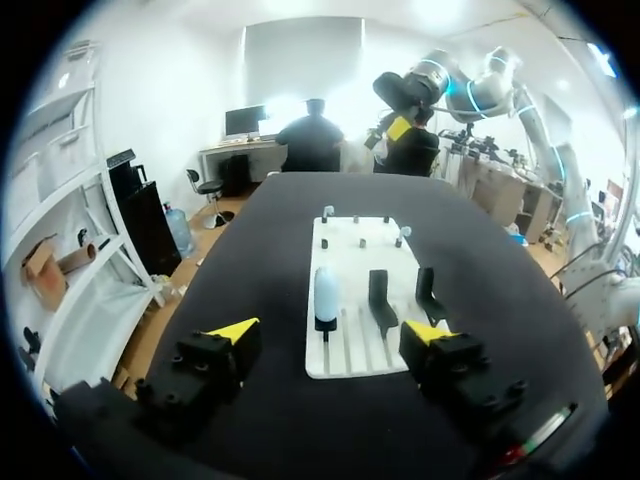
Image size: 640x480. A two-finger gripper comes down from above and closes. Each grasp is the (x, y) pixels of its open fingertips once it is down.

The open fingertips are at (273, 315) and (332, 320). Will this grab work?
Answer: No

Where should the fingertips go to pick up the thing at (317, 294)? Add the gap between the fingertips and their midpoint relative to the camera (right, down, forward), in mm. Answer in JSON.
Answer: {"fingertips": [[303, 307], [348, 307]], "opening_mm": 44, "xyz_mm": [-3, 62, 201]}

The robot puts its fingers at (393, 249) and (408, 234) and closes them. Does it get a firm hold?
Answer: Yes

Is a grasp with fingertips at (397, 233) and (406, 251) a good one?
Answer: Yes

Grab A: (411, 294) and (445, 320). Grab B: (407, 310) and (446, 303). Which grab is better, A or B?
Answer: B

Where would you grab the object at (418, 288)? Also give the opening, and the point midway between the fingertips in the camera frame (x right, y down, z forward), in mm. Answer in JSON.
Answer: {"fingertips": [[403, 311], [449, 301]], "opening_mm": 65, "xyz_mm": [113, 71, 217]}

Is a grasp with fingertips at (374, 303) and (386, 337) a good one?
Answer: No

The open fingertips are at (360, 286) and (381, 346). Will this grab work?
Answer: Yes

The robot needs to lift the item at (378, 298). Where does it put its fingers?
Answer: [[359, 313], [397, 310]]

